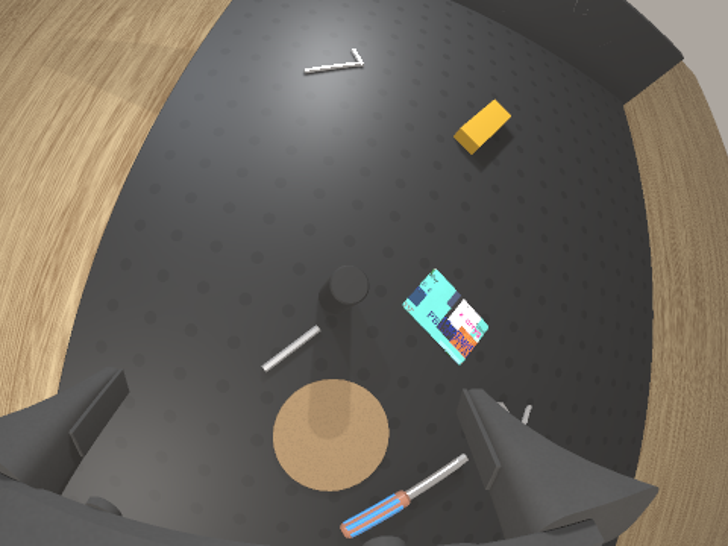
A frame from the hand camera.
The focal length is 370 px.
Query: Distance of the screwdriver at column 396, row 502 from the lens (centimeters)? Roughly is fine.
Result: Its depth is about 29 cm.
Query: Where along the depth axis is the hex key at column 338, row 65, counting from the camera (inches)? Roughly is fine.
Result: It's 16 in away.
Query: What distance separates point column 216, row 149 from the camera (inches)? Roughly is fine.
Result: 13 in or so.
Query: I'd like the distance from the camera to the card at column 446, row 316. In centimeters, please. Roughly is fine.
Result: About 36 cm.
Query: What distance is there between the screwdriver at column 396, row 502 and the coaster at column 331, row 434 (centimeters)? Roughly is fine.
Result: Somewhere around 9 cm.
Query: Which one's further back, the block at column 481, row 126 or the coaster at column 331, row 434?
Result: The block, I'd say.
